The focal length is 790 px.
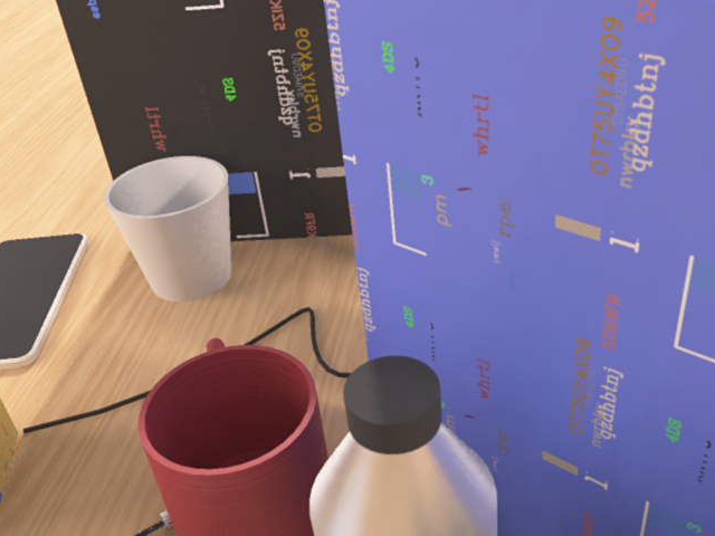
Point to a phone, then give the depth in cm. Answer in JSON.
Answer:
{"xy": [19, 297], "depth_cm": 58.9}

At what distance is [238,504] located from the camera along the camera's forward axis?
13.92 inches

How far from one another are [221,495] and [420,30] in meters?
0.22

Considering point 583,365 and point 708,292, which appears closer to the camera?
point 708,292

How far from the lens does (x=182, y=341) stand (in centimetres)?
54.3

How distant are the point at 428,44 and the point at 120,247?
1.491 ft

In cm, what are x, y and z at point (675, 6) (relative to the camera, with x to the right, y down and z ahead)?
(7.9, -6.5, 19.5)

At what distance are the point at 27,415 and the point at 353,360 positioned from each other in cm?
20.5

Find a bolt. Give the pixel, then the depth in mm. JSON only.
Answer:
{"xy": [158, 525], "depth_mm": 414}

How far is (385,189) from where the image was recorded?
0.30m

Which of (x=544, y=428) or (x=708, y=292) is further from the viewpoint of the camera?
(x=544, y=428)

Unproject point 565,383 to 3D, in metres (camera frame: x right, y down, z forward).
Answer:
(0.076, 0.042, 0.288)

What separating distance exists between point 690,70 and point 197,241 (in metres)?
0.40

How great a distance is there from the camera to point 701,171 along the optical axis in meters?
0.21

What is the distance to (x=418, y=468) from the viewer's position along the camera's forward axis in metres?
0.24

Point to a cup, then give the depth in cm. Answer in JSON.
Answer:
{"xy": [180, 239], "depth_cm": 53.8}

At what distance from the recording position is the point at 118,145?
0.59 meters

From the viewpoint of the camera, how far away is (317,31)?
533 mm

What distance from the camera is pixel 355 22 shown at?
0.871ft

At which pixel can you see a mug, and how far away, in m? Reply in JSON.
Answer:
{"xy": [232, 429], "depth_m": 0.438}
